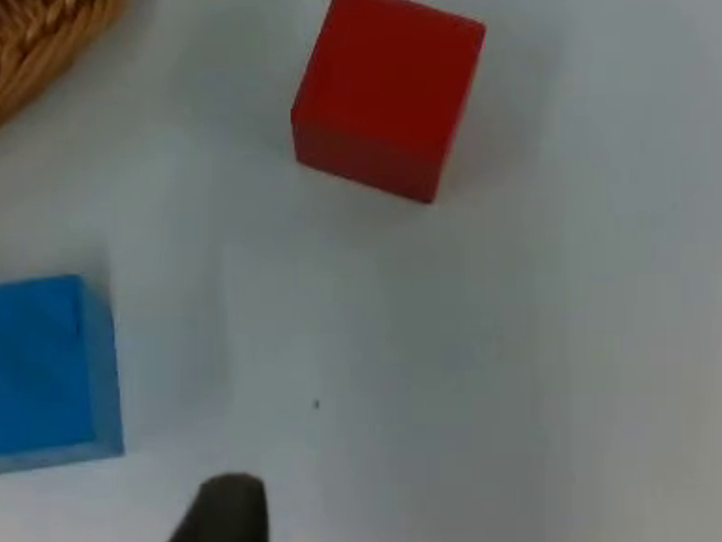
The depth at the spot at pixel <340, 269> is 38.8cm.
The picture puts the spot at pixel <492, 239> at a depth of 39.2cm.
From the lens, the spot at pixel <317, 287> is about 38.6cm away.
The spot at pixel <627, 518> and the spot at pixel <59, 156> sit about 22.5cm from each other.
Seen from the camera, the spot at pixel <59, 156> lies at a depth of 39.6cm.
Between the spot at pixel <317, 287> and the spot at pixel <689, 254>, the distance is 12.6cm.
